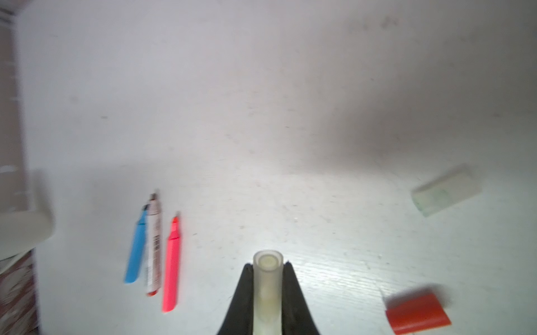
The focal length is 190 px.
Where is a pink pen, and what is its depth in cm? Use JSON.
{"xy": [174, 240], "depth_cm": 23.9}
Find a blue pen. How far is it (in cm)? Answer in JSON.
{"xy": [138, 240], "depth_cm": 26.5}
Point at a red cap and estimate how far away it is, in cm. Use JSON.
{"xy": [420, 314], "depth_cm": 13.9}
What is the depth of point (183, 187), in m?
0.243
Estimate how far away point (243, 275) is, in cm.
8.4
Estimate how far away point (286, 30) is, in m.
0.182
